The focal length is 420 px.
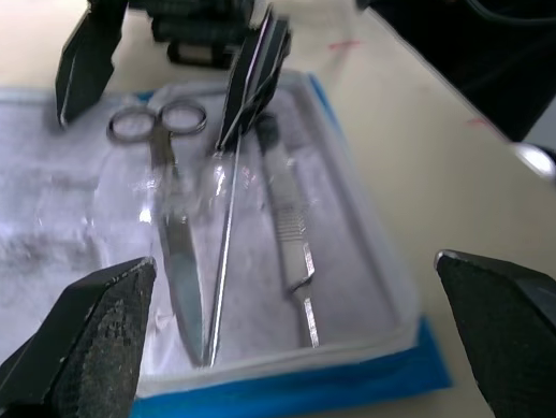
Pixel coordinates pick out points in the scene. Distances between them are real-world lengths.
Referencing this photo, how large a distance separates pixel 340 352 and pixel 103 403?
2.27 inches

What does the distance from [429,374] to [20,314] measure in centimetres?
10.9

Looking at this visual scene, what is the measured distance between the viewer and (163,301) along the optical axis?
11.6 centimetres

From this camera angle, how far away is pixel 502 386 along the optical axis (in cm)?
7.6

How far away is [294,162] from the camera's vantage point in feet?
0.518

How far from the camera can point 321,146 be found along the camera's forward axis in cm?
16.6

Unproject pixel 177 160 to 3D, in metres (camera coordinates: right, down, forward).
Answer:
(-0.038, -0.019, 0.161)

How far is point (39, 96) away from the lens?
19.2 centimetres

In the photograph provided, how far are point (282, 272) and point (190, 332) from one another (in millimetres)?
32

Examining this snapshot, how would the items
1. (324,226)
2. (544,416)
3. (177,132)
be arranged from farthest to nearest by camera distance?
1. (177,132)
2. (324,226)
3. (544,416)

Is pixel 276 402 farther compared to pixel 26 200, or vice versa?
pixel 26 200

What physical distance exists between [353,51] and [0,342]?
218mm

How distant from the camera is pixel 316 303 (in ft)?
0.375

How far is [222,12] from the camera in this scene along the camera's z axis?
206 millimetres

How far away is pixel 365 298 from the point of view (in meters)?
0.115

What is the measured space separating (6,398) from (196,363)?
0.167ft

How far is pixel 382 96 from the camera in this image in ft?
0.661

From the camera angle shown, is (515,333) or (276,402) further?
(276,402)

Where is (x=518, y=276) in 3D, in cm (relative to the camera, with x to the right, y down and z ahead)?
(4.3, 1.2, 7.5)

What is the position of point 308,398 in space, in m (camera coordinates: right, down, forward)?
(0.008, 0.047, 0.102)

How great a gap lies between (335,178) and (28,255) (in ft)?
0.341

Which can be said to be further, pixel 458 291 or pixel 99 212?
pixel 99 212

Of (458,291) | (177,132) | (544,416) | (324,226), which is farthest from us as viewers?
(177,132)
